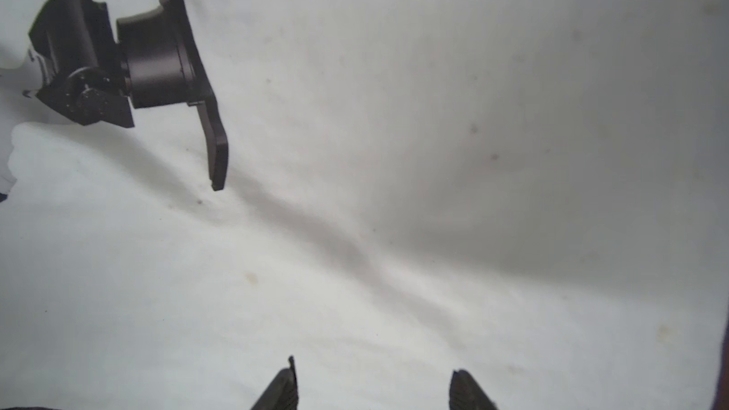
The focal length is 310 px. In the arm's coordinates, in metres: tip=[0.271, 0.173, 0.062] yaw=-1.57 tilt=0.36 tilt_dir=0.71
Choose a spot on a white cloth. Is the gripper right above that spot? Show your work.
White cloth: at (484, 102)
Spot straight below the gripper: (392, 301)
Offset right in the image: about 0.035 m
Offset up in the image: about 0.083 m
Image right, in the arm's axes = (cos(yaw), sin(yaw)) = (cos(-1.57), sin(-1.57)) = (0.001, -1.000)
Image up, in the arm's axes = (-sin(yaw), cos(yaw)) = (1.000, 0.001)
Move = offset right * image right + offset up * image up = 0.035 * (0.001, -1.000) + 0.083 * (1.000, 0.001) = (0.083, -0.035) m
New position = tip + move = (0.271, 0.173) + (0.083, -0.035) = (0.354, 0.138) m
Distance to move = sqrt(0.083^2 + (-0.035)^2) = 0.090 m
Lined up (within 0.02 m)? 0.090 >= 0.02, so no
